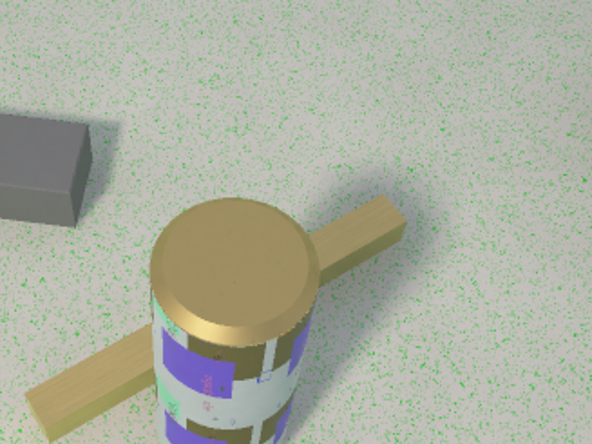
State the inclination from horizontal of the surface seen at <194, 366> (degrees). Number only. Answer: 90
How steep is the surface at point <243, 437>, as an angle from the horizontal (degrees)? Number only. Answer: 90
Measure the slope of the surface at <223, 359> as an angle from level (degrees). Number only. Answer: 90
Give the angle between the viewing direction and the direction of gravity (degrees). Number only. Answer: 34
